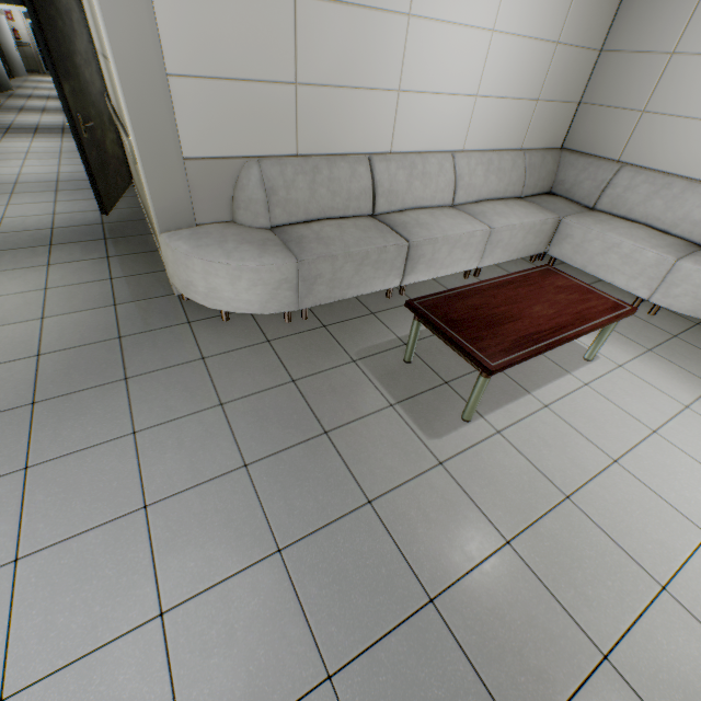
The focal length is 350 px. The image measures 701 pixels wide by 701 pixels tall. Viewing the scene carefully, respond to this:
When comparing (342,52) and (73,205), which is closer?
(342,52)

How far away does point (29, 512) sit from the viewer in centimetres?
167

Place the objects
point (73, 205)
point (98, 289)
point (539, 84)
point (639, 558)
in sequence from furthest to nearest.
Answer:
point (73, 205)
point (539, 84)
point (98, 289)
point (639, 558)

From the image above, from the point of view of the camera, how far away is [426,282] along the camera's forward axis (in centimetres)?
381

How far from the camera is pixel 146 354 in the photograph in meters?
2.57

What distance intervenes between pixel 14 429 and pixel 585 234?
5219 millimetres

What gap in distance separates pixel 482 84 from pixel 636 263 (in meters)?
2.40

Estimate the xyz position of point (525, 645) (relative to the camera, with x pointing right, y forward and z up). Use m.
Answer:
(0.71, 1.43, -1.20)

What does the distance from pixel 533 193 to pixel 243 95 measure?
12.2ft

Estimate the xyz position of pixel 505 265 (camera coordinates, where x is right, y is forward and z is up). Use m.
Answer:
(1.91, 4.31, 1.04)

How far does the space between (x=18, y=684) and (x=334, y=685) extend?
111cm

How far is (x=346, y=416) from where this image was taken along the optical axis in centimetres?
228

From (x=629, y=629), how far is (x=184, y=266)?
10.8ft

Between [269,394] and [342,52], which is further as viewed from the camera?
[342,52]

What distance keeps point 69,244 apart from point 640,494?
5399 millimetres

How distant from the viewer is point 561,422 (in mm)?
2391

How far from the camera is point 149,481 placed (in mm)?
1834

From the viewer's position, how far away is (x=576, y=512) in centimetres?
190

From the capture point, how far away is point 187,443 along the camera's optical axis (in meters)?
2.03

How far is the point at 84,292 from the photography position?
10.2ft

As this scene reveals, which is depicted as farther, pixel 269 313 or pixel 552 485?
pixel 269 313

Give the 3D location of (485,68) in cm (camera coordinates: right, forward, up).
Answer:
(134, 347, 279)

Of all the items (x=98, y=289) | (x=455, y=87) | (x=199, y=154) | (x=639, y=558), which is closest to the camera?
(x=639, y=558)
